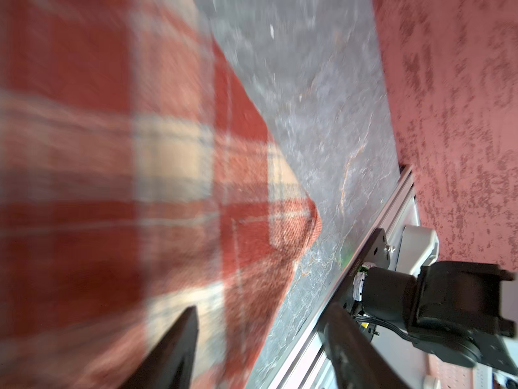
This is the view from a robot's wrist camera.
Question: Operator check: the plaid cloth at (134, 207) left or right of TCP?
Answer: left

Question: Distance the end effector must still advance to draw level with the plaid cloth in centimetres? Round it. Digits only.
Answer: 4

Question: In the wrist cam, what up/down offset separates the end effector's pointing axis from the plaid cloth in centimetres? Round it. Digits only. Positive means down.
Answer: -3

